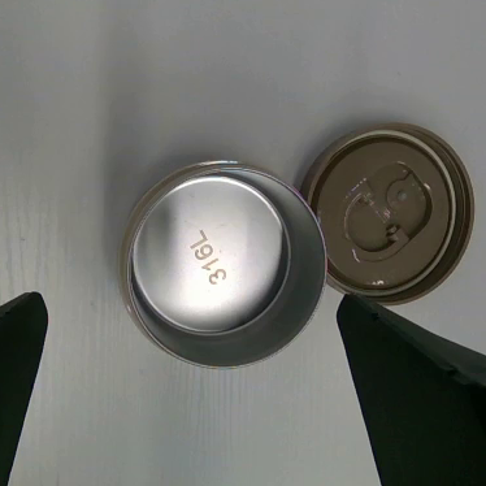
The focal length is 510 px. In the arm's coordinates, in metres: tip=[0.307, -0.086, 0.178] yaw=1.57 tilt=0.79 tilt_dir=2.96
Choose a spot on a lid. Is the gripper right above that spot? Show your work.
Lid: at (389, 195)
Going straight down, the gripper lands at: (151, 248)
Offset right in the image ~ 0.153 m
Offset up in the image ~ 0.034 m
Image right, in the arm's axes = (cos(yaw), sin(yaw)) = (cos(1.57), sin(1.57)) = (0.001, 1.000)
Image up, in the arm's axes = (-sin(yaw), cos(yaw)) = (-1.000, 0.001)
Move = offset right * image right + offset up * image up = 0.153 * (0.001, 1.000) + 0.034 * (-1.000, 0.001) = (-0.034, 0.153) m
Goal = tip + move = (0.307, -0.086) + (-0.034, 0.153) = (0.273, 0.067) m
Length of the move = sqrt((-0.034)**2 + 0.153**2) = 0.157 m
Lined up (within 0.02 m)? 0.157 >= 0.02, so no
